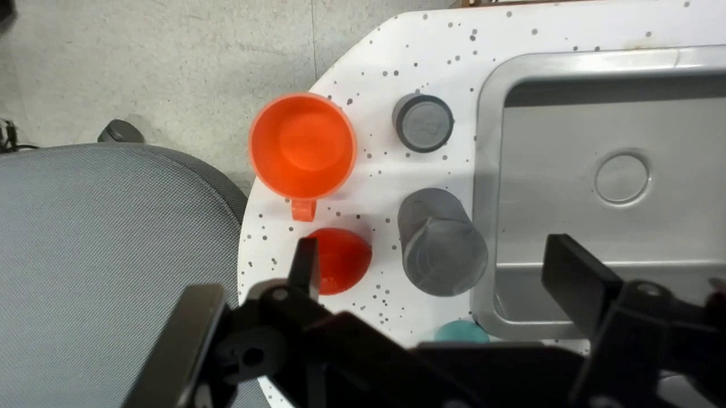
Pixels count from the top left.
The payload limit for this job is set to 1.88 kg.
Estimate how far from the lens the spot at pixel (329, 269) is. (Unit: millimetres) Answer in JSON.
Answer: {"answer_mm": 248}
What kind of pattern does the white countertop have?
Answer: It is speckled with small dark dots.
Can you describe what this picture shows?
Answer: A view from above shows black gripper parts over a white surface holding orange, red and grey items, with a metal sink on the right and a grey chair on the left.
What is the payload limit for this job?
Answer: The payload limit is 1.88 kg.
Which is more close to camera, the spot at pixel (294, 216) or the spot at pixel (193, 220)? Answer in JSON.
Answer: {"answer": "spot at pixel (294, 216)"}
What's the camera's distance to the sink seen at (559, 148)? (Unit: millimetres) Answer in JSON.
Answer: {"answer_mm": 310}
